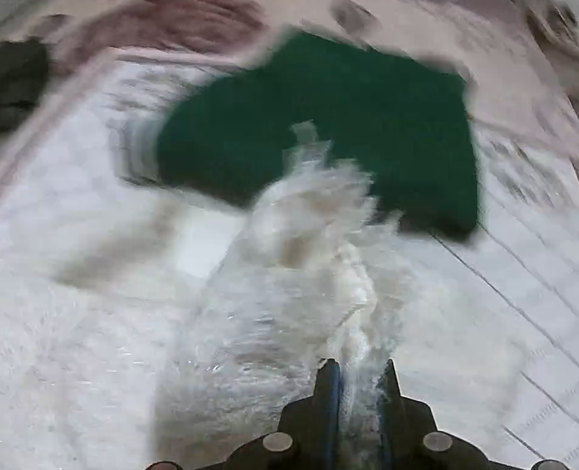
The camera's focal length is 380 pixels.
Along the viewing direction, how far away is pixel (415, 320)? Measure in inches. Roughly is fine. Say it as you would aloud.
Twelve inches
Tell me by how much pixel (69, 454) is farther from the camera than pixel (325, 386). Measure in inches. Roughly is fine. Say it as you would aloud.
Five inches
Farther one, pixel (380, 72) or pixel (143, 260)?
Pixel (380, 72)
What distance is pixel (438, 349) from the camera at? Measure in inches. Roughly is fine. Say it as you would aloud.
Twelve inches
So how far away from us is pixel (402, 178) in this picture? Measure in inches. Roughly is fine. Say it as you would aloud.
Fourteen inches
